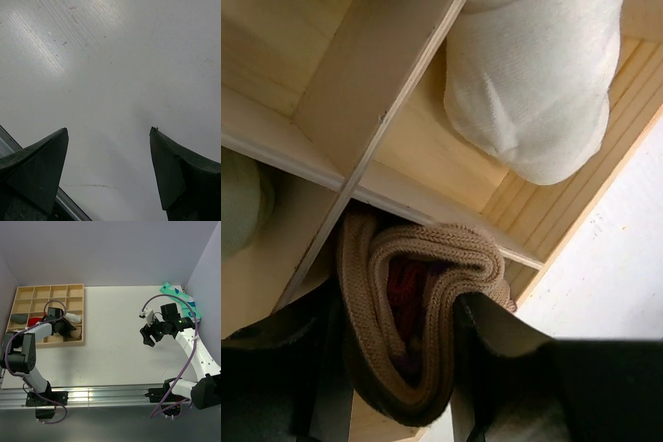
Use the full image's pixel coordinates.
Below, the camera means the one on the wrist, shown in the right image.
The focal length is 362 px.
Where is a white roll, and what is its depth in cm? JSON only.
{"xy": [530, 83], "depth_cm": 10.1}
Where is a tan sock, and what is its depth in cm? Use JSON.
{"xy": [381, 304], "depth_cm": 10.7}
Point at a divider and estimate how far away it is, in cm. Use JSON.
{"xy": [375, 102], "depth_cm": 8.4}
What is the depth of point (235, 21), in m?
0.094
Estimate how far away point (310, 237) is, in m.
0.089
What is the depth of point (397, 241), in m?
0.108
